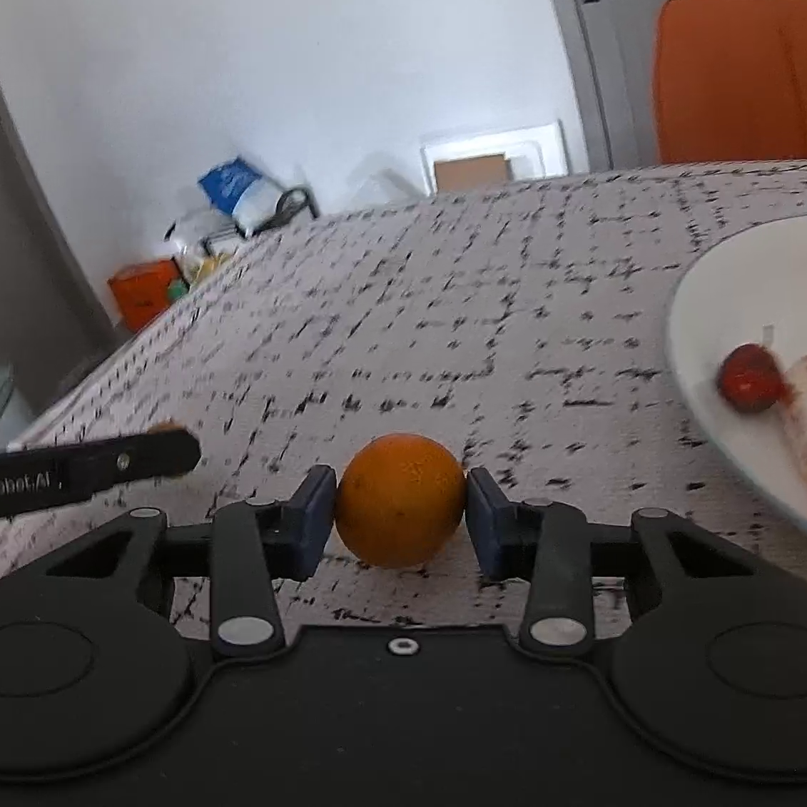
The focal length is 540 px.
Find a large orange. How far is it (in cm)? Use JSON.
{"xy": [402, 496], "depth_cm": 12.1}
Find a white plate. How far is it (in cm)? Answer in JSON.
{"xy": [790, 277], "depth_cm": 19.3}
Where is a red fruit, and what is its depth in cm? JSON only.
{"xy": [750, 379], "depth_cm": 15.4}
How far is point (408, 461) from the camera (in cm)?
12.6
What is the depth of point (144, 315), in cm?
239.8
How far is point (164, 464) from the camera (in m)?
0.168
